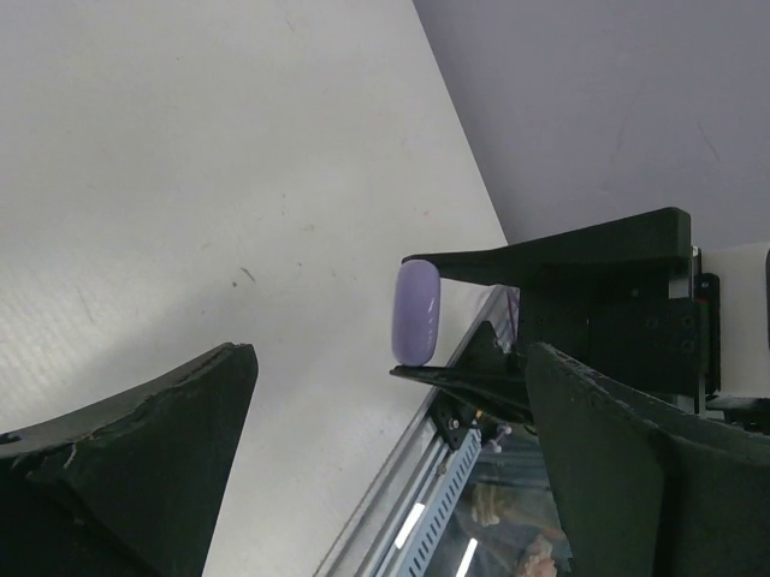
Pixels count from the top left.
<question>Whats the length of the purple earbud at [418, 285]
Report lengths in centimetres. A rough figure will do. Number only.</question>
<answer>5</answer>
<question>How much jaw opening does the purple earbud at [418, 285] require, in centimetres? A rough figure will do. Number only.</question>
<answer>2</answer>
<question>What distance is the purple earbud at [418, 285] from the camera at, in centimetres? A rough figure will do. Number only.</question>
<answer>20</answer>
